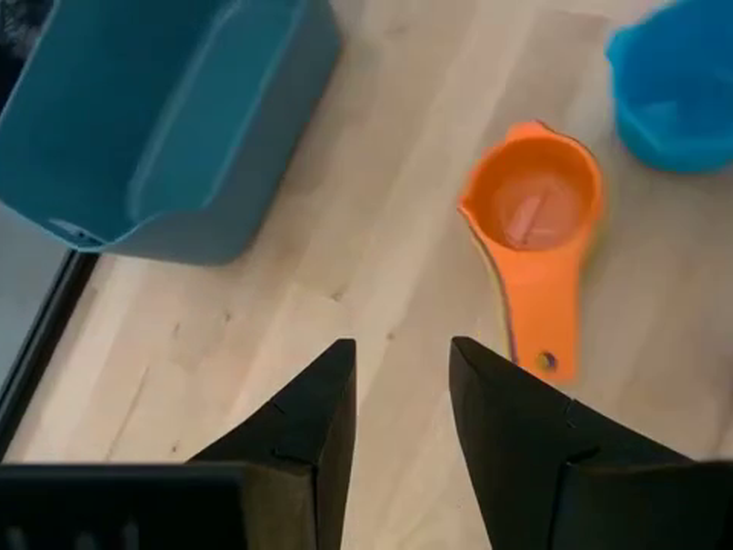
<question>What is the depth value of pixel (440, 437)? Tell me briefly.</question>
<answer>About 0.311 m from the camera.</answer>
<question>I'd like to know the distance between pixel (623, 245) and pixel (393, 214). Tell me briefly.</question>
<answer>My estimate is 0.151 m.</answer>
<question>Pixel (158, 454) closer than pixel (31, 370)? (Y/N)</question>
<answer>Y.</answer>
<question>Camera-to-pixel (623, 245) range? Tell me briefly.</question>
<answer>It's roughly 0.296 m from the lens.</answer>
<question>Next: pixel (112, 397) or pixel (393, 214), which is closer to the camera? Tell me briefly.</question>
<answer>Pretty sure it's pixel (393, 214).</answer>
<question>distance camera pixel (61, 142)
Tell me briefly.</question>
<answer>Roughly 0.398 m.</answer>
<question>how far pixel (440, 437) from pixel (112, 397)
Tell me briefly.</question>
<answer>Roughly 0.286 m in a straight line.</answer>
